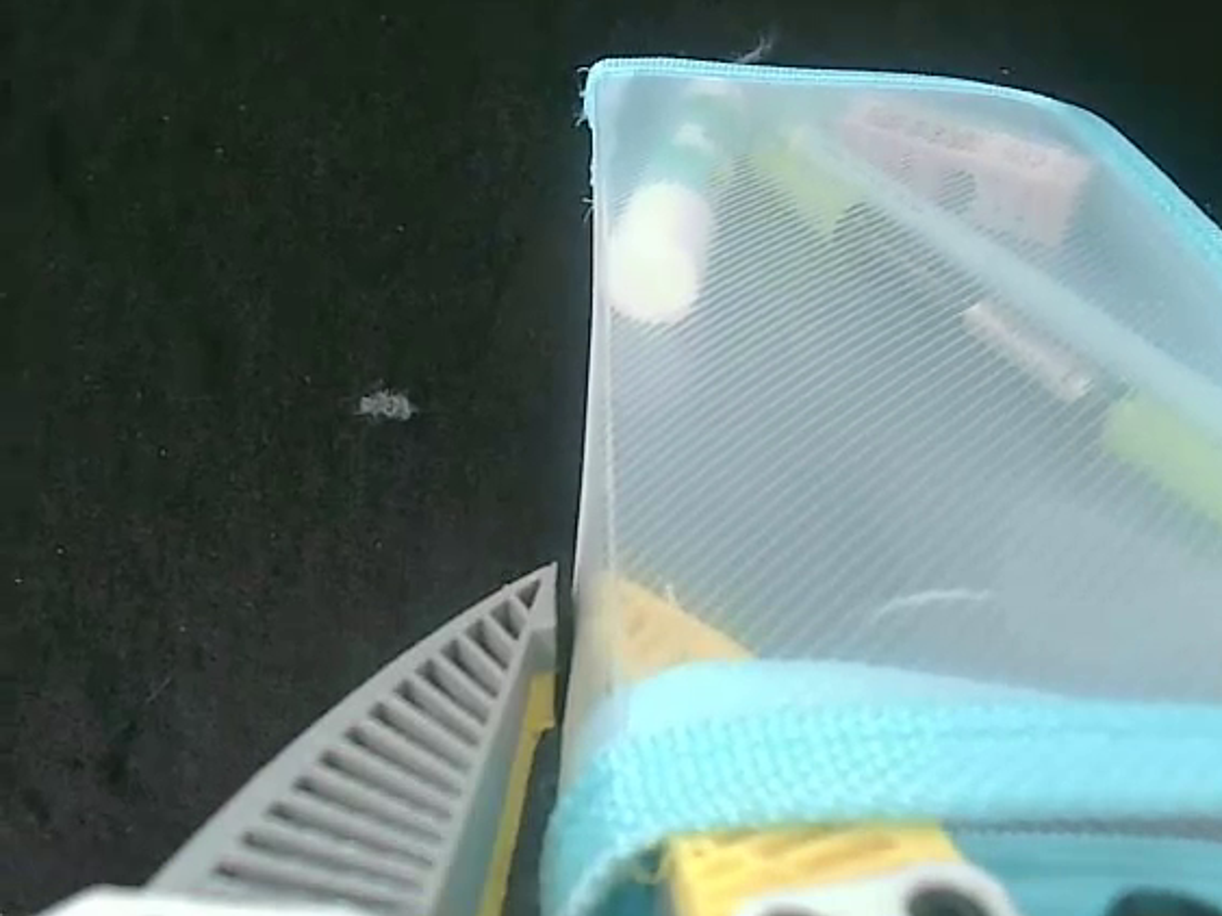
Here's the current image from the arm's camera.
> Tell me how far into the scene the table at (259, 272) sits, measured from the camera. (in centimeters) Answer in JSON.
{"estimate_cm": 26.1}
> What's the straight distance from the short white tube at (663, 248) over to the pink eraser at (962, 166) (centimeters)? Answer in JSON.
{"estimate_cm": 7.9}
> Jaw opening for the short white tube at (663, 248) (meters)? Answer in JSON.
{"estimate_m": 0.022}
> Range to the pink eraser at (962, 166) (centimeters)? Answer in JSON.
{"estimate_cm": 24.9}
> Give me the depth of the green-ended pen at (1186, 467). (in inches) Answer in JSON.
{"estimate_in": 8.7}
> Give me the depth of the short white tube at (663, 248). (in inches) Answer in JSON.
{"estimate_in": 9.4}
